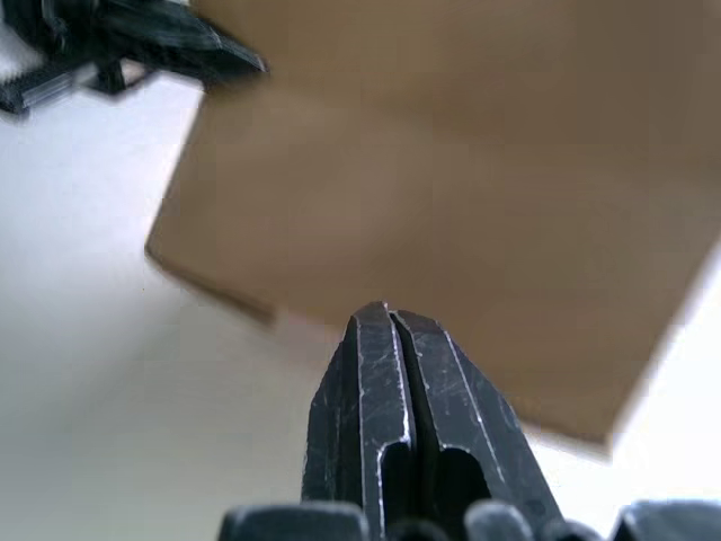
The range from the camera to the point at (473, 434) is 5.9 cm.
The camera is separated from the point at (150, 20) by 16.8 cm.
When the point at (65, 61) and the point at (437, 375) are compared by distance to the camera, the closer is the point at (437, 375).
